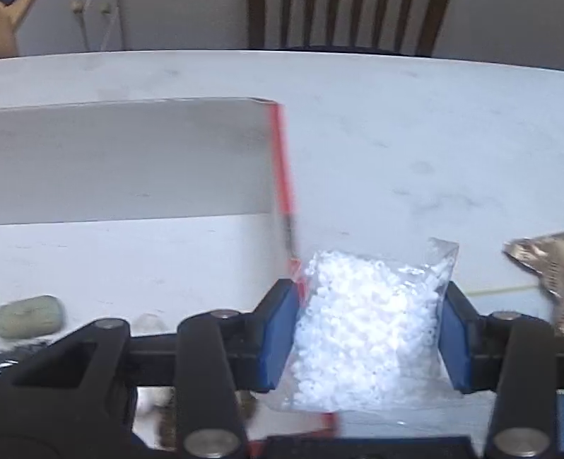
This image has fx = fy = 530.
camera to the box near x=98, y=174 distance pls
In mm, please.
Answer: It's 361 millimetres away.
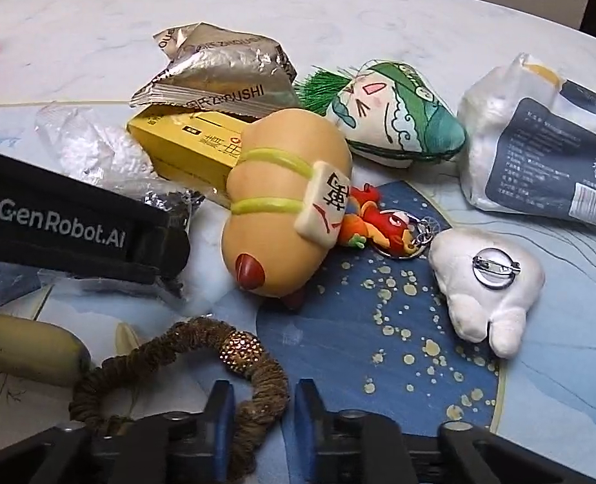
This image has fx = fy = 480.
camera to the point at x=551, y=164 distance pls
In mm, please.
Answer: It's 228 millimetres away.
